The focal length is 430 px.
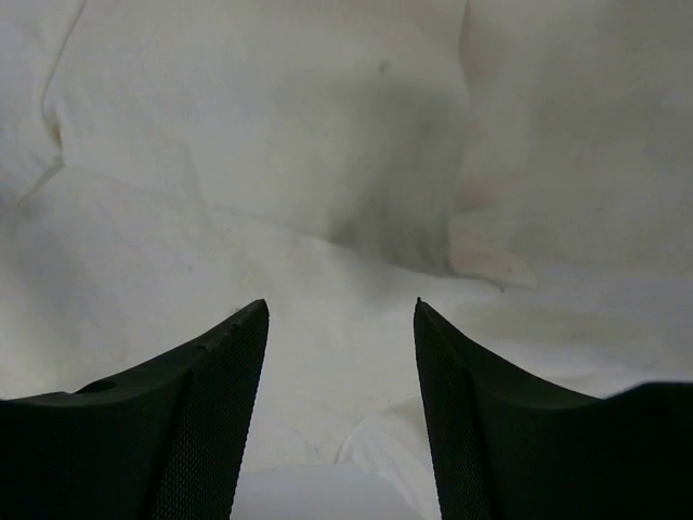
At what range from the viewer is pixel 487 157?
5.47 inches

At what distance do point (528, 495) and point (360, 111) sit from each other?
0.122 m

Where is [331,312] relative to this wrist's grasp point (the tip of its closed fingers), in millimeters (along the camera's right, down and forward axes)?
(-5, 7, 48)

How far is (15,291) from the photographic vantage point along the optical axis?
28.4 centimetres

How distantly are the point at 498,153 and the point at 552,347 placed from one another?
8.2 centimetres

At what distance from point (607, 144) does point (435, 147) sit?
0.052 m

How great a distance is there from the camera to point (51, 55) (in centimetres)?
17.5

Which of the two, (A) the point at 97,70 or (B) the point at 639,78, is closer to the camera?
(B) the point at 639,78

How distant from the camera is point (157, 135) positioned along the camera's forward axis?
17.8 centimetres

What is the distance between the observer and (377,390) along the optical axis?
214 mm

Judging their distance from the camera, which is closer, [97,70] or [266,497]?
[97,70]

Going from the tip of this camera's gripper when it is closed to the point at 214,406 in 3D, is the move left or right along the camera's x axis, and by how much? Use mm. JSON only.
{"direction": "left", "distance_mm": 26}

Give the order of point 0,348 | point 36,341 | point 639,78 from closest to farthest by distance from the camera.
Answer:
point 639,78 < point 36,341 < point 0,348

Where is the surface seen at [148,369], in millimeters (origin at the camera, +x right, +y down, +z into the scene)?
(-43, 23, 87)

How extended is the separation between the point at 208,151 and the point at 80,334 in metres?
0.192

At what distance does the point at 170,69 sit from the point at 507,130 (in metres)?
0.126

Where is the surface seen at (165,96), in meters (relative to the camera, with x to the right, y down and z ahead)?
(-0.076, -0.063, 0.167)

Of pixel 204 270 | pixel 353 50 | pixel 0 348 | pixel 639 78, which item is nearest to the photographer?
pixel 639 78

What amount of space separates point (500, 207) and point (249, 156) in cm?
9.8

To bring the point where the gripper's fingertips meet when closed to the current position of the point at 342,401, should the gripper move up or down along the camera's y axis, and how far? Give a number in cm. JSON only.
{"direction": "down", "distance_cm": 5.8}

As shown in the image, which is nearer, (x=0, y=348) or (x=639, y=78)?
(x=639, y=78)

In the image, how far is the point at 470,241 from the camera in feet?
0.512

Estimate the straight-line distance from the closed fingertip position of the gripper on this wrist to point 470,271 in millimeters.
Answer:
53

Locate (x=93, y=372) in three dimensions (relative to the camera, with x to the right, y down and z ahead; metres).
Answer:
(-0.191, 0.084, 0.306)

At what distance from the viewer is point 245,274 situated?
20.3cm

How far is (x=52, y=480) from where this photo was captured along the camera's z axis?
51 millimetres

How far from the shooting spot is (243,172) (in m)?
0.174
